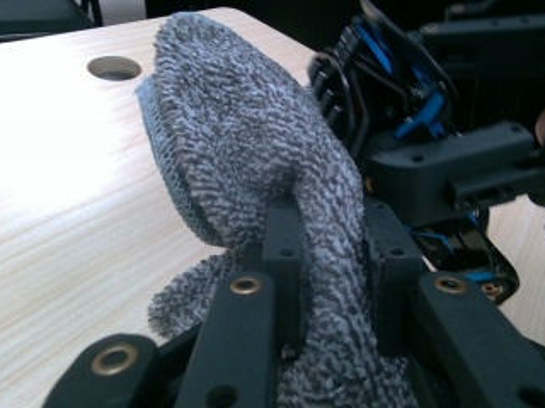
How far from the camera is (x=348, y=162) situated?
0.092m

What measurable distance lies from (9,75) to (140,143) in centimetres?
14.3

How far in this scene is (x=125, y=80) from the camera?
1.228 ft

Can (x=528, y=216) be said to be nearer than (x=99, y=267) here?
No

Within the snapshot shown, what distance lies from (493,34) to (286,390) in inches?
5.58

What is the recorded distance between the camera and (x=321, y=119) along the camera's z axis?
0.099 meters

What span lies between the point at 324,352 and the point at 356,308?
1.2cm

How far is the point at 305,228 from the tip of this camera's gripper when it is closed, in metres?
0.025

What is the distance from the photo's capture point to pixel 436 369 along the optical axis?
6.4 centimetres

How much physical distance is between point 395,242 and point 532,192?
0.157 ft

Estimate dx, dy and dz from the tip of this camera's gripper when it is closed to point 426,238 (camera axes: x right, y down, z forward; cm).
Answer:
(3.9, 0.5, 1.5)

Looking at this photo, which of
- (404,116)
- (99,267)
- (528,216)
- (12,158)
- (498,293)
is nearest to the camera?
(404,116)

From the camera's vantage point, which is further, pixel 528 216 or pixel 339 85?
pixel 528 216

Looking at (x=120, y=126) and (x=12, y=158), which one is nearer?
(x=12, y=158)

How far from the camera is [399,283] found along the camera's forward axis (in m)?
0.073

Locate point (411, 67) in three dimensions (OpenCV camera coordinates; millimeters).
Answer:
(36, -36, 95)

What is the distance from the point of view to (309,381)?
0.251 ft

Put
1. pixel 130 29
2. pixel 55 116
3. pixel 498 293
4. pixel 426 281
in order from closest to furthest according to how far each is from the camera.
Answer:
pixel 426 281 → pixel 498 293 → pixel 55 116 → pixel 130 29

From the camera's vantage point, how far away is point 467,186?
0.093 metres

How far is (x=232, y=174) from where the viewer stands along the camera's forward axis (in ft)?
0.327

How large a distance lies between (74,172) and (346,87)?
0.779ft

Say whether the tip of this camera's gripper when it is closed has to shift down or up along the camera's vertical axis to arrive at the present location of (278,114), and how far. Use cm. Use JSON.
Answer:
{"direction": "up", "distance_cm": 3.1}

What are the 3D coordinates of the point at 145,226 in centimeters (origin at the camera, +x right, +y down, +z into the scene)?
(-8.6, 1.6, 25.5)

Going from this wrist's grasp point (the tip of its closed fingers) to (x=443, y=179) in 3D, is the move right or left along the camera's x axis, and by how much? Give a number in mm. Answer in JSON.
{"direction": "right", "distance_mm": 29}

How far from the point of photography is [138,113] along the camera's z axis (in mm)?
337

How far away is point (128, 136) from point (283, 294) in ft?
0.908

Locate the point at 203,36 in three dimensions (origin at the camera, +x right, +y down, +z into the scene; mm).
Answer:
(-20, -49, 109)
